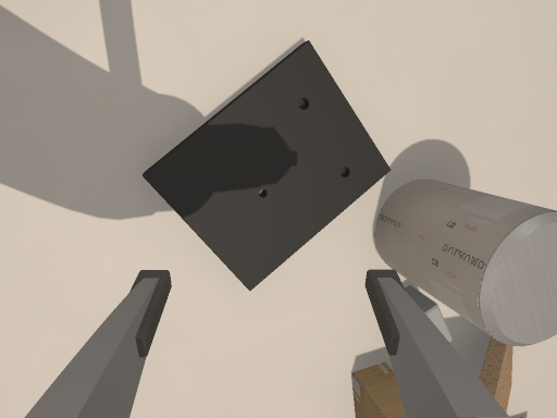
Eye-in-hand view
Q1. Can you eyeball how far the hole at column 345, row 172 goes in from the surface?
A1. 0.6 cm

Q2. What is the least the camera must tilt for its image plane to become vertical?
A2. 69 degrees

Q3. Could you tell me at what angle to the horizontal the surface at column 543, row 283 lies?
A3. 0 degrees

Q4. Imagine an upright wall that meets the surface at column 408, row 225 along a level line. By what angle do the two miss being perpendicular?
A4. 90 degrees

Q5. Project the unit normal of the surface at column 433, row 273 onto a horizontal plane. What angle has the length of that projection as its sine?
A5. 90 degrees

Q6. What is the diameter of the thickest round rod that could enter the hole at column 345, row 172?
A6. 0.7 cm

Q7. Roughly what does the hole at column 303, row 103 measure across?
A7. 0.7 cm

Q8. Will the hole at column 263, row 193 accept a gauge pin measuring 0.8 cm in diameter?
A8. no

